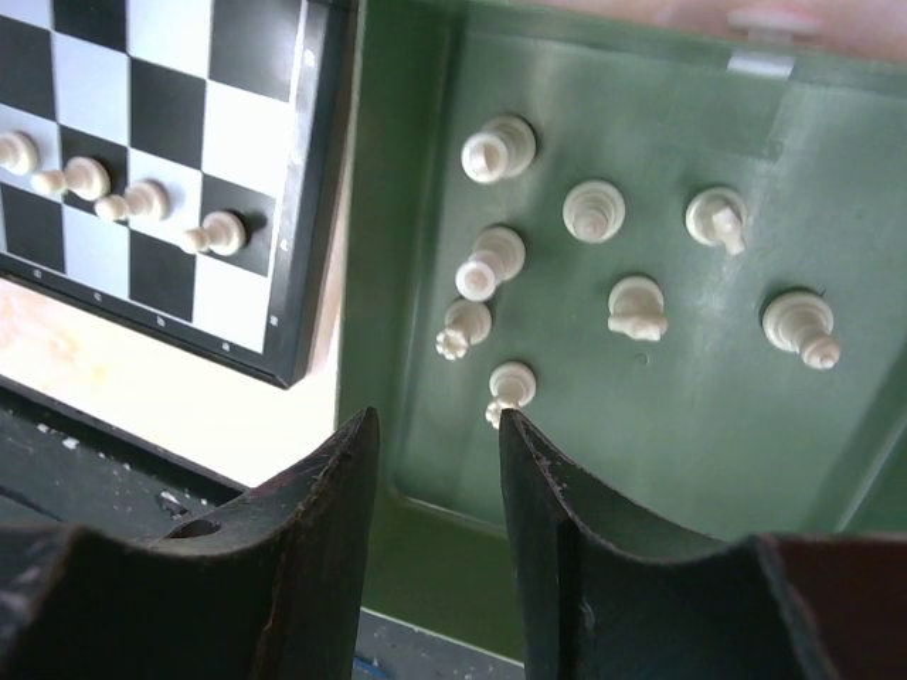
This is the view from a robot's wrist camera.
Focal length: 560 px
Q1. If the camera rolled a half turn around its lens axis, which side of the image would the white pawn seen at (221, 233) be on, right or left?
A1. right

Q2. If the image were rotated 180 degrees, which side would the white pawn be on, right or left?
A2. right

